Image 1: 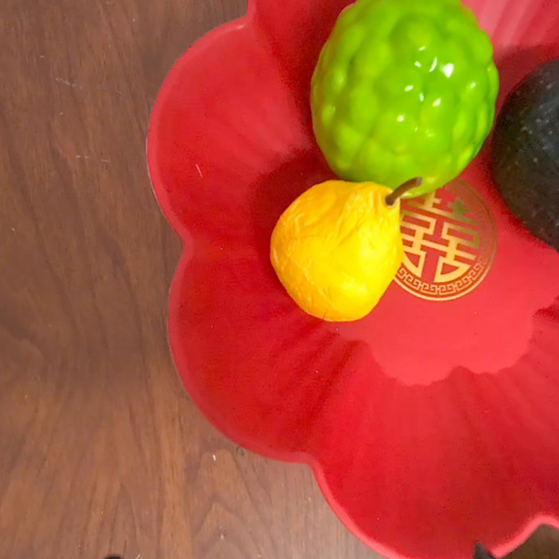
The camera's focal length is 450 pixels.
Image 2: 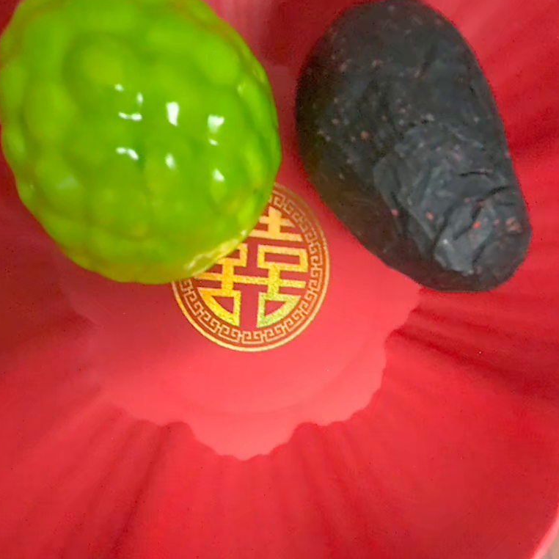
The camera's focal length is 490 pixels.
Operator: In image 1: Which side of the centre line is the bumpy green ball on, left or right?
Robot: right
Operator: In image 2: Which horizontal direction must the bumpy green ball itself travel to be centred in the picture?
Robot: right
